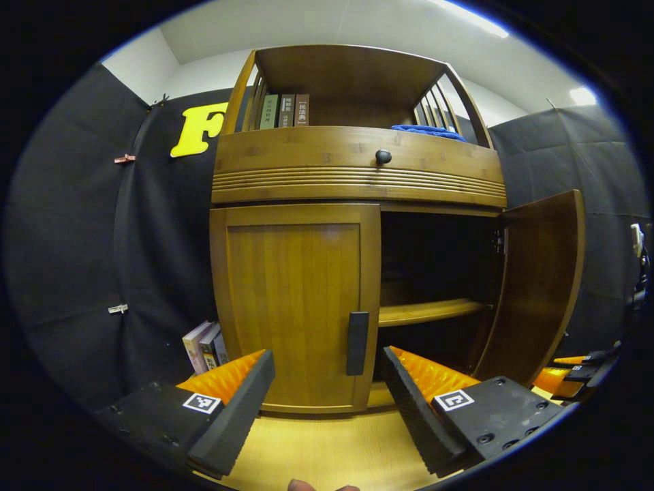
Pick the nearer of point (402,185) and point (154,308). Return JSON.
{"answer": "point (402,185)"}
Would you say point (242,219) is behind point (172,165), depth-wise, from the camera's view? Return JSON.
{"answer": false}
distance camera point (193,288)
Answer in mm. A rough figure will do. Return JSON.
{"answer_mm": 750}
